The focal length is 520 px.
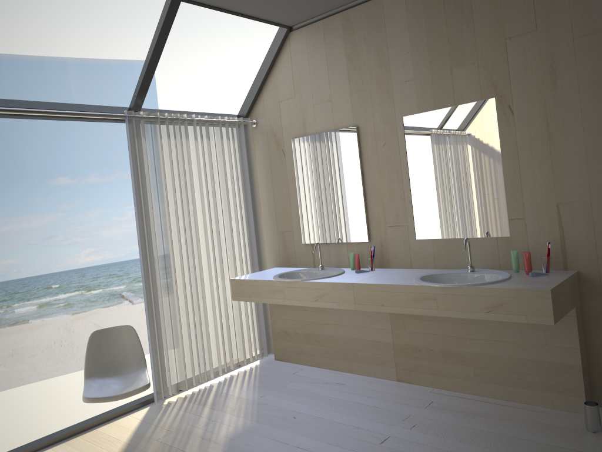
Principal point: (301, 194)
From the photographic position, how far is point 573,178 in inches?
116

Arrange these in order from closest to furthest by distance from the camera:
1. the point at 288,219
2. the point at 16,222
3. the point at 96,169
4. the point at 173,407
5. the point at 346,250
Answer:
1. the point at 173,407
2. the point at 346,250
3. the point at 288,219
4. the point at 16,222
5. the point at 96,169

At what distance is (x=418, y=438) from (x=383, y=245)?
1.38 meters

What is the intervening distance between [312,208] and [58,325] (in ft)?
35.6

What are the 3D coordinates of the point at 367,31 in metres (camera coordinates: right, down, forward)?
(0.48, -1.19, 3.79)

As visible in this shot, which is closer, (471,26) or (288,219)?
(471,26)

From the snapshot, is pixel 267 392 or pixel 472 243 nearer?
pixel 472 243

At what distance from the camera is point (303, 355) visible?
424 centimetres

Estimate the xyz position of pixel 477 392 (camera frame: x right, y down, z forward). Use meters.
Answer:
(1.11, 1.25, 3.28)

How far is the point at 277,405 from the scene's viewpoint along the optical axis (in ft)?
11.4

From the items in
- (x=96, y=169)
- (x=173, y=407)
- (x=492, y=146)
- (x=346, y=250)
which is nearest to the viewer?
(x=492, y=146)

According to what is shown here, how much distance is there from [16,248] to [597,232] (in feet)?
41.5

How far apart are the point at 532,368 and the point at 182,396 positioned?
2404 mm

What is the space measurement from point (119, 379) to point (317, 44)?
2779 millimetres

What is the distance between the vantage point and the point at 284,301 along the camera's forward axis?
3.78 meters

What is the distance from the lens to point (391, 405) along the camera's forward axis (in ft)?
10.7

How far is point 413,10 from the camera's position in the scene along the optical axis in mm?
3539

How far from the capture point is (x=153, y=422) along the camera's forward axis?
11.1 ft

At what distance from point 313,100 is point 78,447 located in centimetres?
289

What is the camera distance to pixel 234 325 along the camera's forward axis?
4.24m

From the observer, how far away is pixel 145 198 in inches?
148

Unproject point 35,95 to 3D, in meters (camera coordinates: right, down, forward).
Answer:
(-6.51, -2.43, 12.76)

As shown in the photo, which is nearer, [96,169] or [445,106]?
[445,106]
